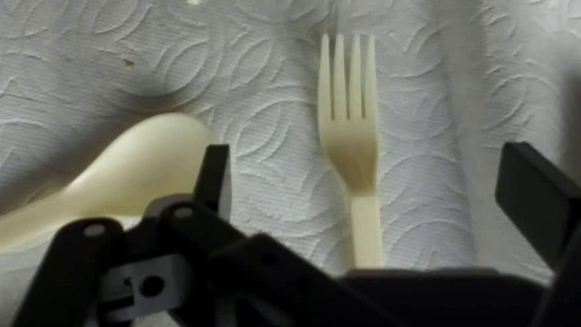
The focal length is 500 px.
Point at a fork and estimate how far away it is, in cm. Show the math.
Location: (346, 108)
Endpoints: (324, 151), (377, 149)
Size in pixels = √((377 - 324)² + (151 - 149)²) = 53 px
Real size ≈ 2.1 cm
Distance = focal length · real size / size in pixels = 500 · 2.1 / 53 = 19.8 cm
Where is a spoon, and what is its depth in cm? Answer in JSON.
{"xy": [146, 166], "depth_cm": 17.9}
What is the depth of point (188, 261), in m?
0.104
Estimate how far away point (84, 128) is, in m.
0.185
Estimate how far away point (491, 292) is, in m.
0.092
